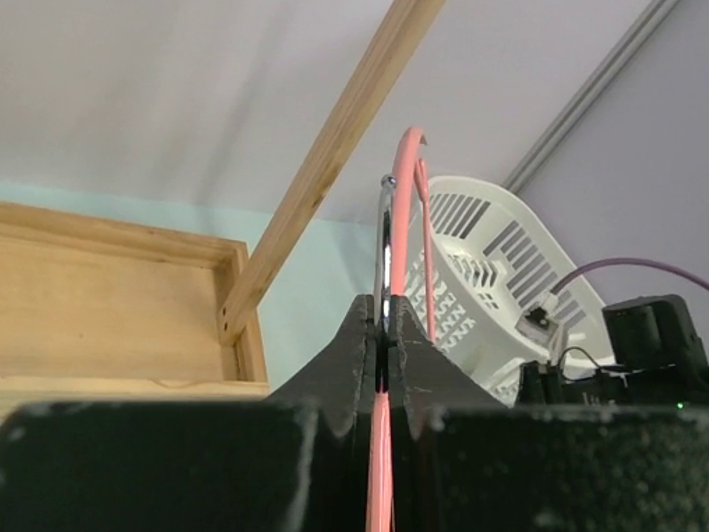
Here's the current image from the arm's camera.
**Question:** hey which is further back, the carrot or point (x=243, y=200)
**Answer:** I'd need a view that shows the carrot, and this one doesn't.

